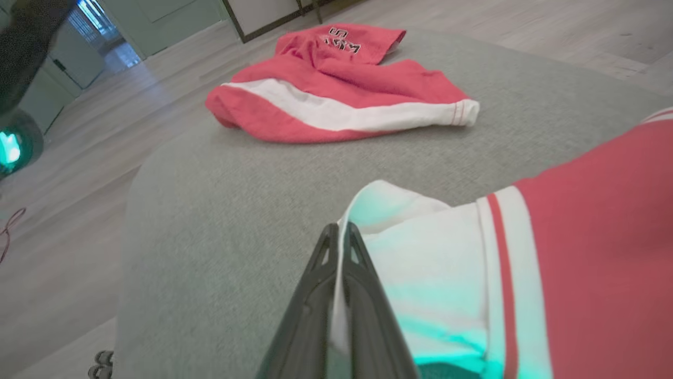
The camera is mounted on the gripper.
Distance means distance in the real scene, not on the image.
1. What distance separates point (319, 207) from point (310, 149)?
around 7.3 cm
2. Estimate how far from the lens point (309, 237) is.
around 17.9 cm
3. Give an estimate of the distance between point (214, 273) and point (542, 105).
around 28.0 cm
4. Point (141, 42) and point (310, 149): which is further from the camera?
point (141, 42)
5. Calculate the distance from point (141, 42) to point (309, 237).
around 308.8 cm
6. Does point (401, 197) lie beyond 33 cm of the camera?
no
